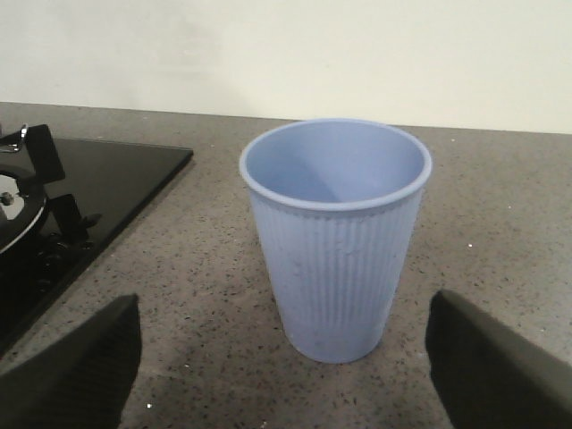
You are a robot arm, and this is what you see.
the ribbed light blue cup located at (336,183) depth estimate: 23.5 centimeters.
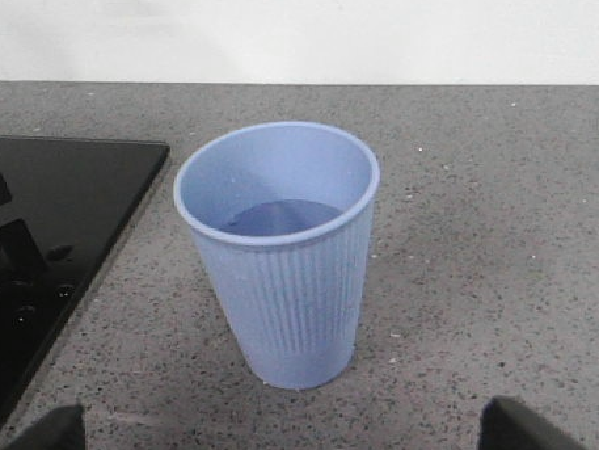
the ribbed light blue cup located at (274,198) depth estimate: 30.2 centimeters.
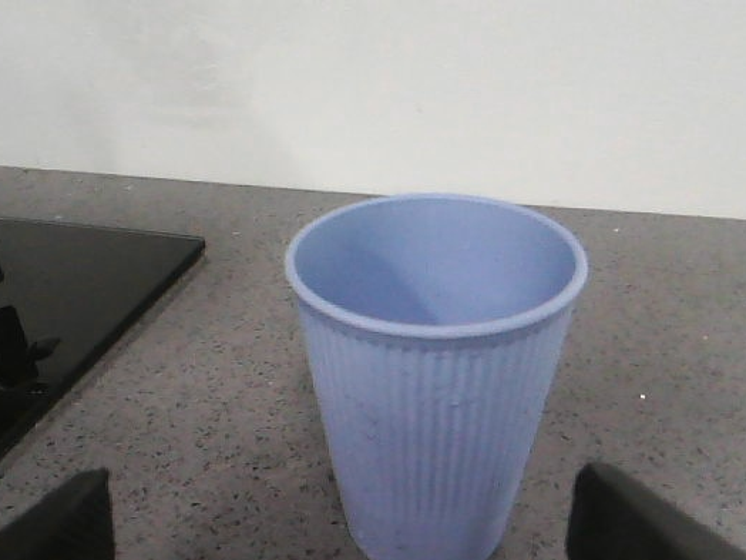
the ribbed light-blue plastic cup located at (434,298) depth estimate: 23.8 centimeters.
